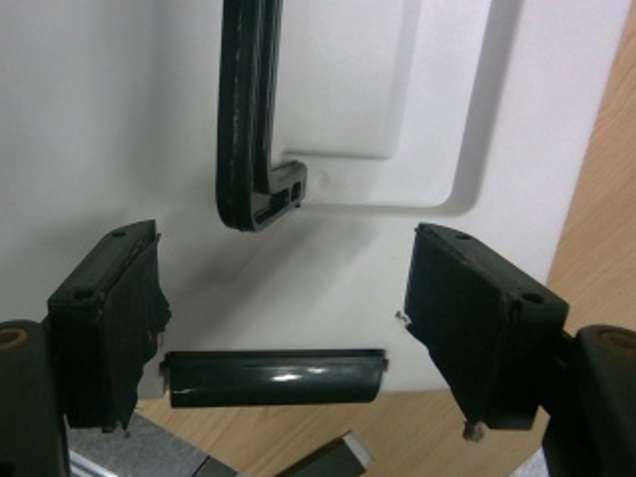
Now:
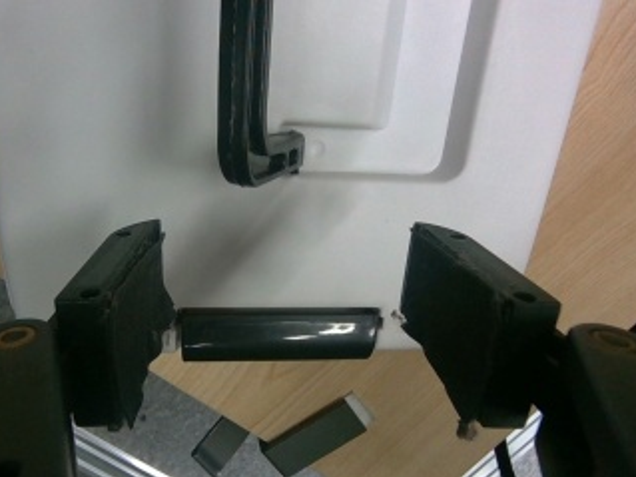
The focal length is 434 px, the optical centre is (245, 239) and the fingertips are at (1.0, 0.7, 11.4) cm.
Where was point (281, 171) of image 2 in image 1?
[283, 209]
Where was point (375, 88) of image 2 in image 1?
[384, 115]
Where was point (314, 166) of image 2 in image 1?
[316, 198]
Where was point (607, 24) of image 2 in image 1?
[621, 48]
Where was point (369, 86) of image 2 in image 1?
[377, 113]
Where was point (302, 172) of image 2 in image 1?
[304, 205]
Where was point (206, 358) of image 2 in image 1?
[196, 404]
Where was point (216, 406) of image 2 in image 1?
[205, 447]
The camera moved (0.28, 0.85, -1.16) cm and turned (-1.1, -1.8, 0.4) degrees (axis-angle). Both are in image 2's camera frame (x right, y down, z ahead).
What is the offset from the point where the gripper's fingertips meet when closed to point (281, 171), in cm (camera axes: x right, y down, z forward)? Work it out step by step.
Match in image 1: (283, 209)
Lens distortion: small
Without the rotation = (283, 209) rotated by (1.1, 1.8, -0.4) degrees = (297, 200)
Disparity in y = 200 - 171 = 29 px
Pixels from centre = 200 - 239 = -39 px
Depth = (focal length × move down - pixels from centre × move ahead) / disparity = (434 × 0.85 - (-39) × (-1.16)) / 29 = (368.9 - 45.24) / 29 = 323.66 / 29 = 11.2 cm
Right of the camera = (x - centre x) × depth / focal length = (281 - 245) × 11.2 / 434 = 0.9 cm
Down from the camera = (y - centre y) × depth / focal length = (171 - 239) × 11.2 / 434 = -1.8 cm
From the fingertips = (right, down, depth) - fingertips = (0.9, -1.8, 11.2) - (1.0, 0.7, 11.4) = (-0.1, -2.5, -0.2) cm
Is that point where the fingertips would close? no
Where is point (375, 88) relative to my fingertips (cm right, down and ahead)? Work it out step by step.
Match in image 1: (384, 115)
Lens distortion: small
Without the rotation = (384, 115) rotated by (1.1, 1.8, -0.4) degrees = (399, 104)
Disparity in x = 399 - 375 = 24 px
Pixels from centre = 399 - 245 = 154 px
Depth = (focal length × move right - pixels from centre × move ahead) / disparity = (434 × 0.28 - 154 × (-1.16)) / 24 = (121.52 - (-178.64)) / 24 = 300.16 / 24 = 12.5 cm
Right of the camera = (x - centre x) × depth / focal length = (375 - 245) × 12.5 / 434 = 3.7 cm
Down from the camera = (y - centre y) × depth / focal length = (88 - 239) × 12.5 / 434 = -4.3 cm
From the fingertips = (right, down, depth) - fingertips = (3.7, -4.3, 12.5) - (1.0, 0.7, 11.4) = (2.7, -5.0, 1.1) cm
Is that point where the fingertips would close? no
